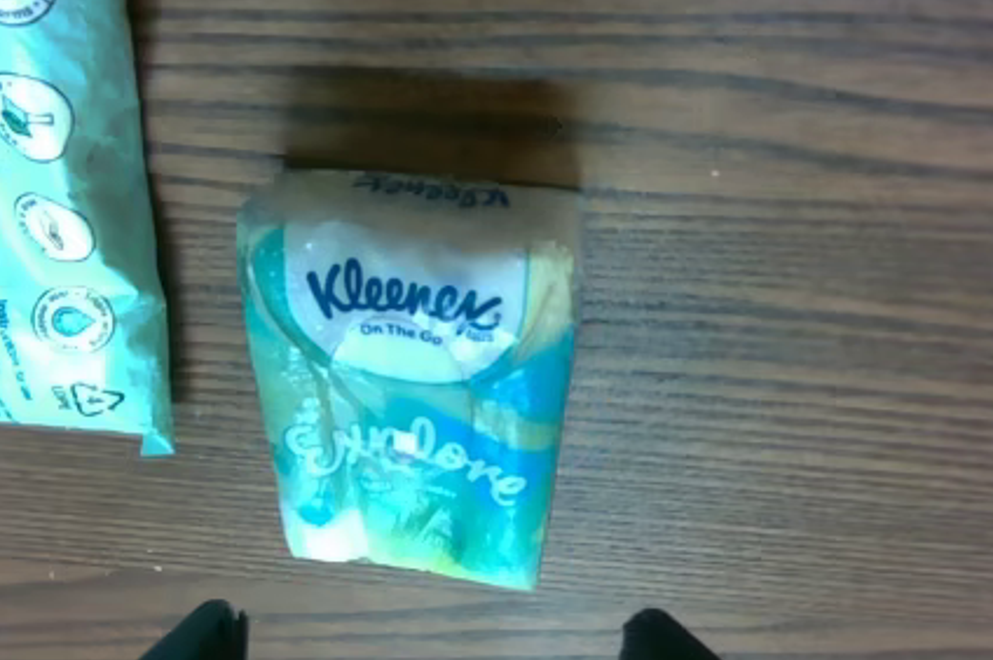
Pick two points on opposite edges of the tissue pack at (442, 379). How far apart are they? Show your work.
Real size ≈ 5.2 cm
Opposite edges: (251, 361), (568, 392)
Apparent size = √((568 − 251)² + (392 − 361)²) = 319 px
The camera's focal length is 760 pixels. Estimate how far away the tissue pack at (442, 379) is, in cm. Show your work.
Distance from the camera = focal length × real size ÷ apparent size = 760 × 5.2 ÷ 319 = 12.4 cm
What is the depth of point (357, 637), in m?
0.212
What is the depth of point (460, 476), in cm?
13.1
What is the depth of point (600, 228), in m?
0.133
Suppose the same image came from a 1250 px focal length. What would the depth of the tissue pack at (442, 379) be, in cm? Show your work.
Distance from the camera = focal length × real size ÷ apparent size = 1250 × 5.2 ÷ 319 = 20.4 cm
